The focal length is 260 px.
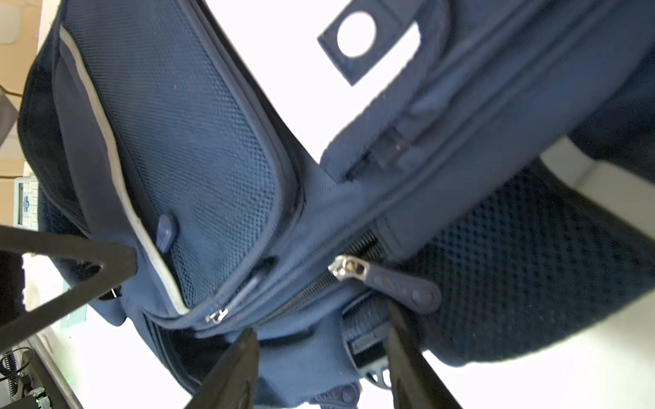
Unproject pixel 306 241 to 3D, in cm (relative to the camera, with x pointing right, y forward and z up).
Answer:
(-0.9, 11.5, -1.5)

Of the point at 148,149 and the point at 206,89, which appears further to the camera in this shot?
the point at 148,149

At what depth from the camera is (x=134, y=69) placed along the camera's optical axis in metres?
0.15

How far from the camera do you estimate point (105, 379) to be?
300 millimetres

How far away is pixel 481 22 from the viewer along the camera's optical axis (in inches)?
2.67

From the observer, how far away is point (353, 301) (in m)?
0.12

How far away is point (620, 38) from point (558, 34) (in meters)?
0.01

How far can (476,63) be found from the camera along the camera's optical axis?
71 mm

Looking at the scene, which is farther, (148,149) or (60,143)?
(60,143)

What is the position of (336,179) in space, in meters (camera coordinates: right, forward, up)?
(0.003, 0.098, 0.009)

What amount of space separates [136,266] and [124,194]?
0.04 m

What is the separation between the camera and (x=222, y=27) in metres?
0.11

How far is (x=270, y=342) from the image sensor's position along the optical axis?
14.6cm

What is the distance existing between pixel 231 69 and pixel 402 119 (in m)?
0.08

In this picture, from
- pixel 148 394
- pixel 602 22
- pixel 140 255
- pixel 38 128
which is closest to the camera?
pixel 602 22

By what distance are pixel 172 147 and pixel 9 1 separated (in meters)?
0.58

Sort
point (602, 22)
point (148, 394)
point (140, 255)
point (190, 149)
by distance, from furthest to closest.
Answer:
point (148, 394), point (140, 255), point (190, 149), point (602, 22)

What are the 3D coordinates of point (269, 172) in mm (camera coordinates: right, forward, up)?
(-24, 108, 13)

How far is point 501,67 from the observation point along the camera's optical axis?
7.2 cm

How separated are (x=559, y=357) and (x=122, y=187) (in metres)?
0.24

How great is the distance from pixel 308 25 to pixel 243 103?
39 mm

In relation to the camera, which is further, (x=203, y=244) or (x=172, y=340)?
(x=172, y=340)

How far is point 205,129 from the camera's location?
122 mm
